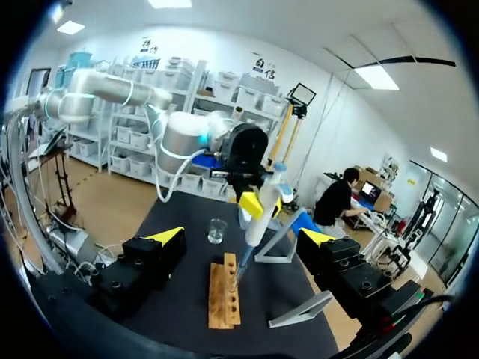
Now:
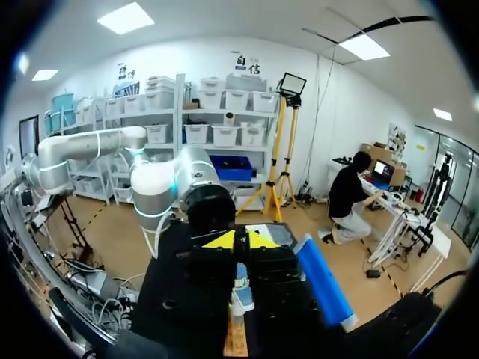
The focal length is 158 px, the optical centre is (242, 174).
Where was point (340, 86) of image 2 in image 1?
[346, 107]
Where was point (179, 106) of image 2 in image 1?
[194, 90]
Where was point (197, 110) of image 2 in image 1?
[210, 98]
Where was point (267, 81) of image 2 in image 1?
[279, 87]
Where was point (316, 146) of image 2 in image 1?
[311, 157]
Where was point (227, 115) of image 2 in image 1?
[237, 109]
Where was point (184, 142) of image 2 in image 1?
hidden
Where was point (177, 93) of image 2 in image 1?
[195, 77]
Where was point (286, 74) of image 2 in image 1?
[299, 84]
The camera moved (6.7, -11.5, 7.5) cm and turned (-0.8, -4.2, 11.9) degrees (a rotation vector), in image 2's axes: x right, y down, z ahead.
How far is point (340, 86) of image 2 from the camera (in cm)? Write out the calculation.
Match in image 1: (346, 107)
Lens distortion: too large to triangulate
Depth: about 212.7 cm
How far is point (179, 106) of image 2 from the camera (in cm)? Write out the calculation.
Match in image 1: (194, 90)
Lens distortion: too large to triangulate
Depth: about 158.0 cm
